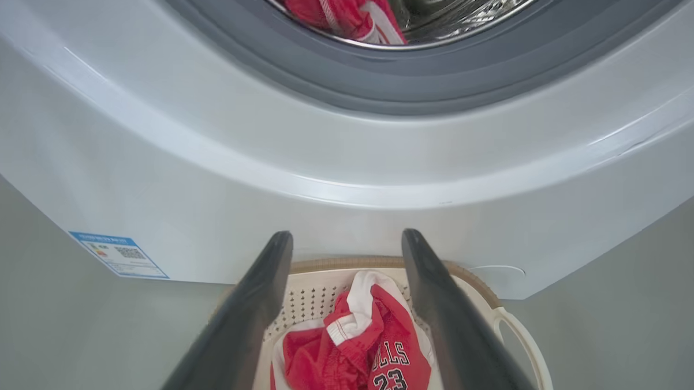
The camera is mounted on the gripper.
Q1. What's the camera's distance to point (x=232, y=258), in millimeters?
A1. It's 323 millimeters away.

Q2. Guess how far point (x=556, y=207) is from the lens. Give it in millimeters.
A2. That's 239 millimeters.

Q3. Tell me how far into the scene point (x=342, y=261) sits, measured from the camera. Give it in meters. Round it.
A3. I'd estimate 0.30 meters.

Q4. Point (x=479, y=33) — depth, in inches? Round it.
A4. Its depth is about 8 inches.

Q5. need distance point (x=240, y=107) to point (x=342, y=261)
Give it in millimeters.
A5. approx 183 millimeters

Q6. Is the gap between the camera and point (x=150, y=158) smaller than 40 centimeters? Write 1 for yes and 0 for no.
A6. 1

